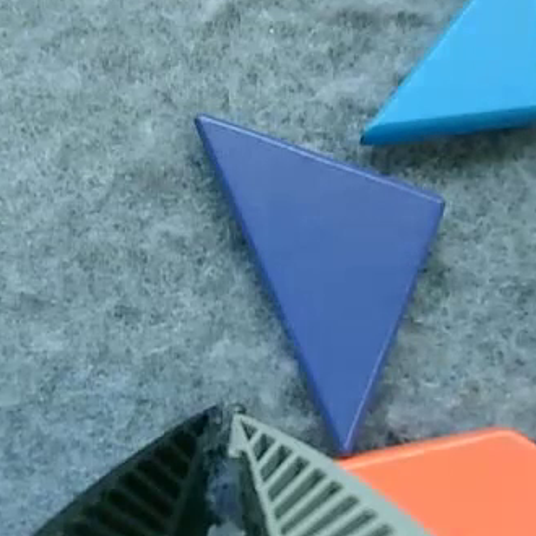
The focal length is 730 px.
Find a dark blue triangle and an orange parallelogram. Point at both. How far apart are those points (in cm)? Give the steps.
Dark blue triangle: pixel (325, 263), depth ≈ 12.6 cm
Orange parallelogram: pixel (528, 533), depth ≈ 11.9 cm
Difference across the image ≈ 5.5 cm
Depth difference = 12.6 - 11.9 = 0.7 cm
Straight-line distance = sqrt(difference across the image^2 + depth difference^2) = sqrt(5.5^2 + 0.7^2) = 5.5 cm
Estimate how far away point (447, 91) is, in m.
0.127
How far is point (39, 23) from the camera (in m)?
0.144
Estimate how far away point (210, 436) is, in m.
0.124
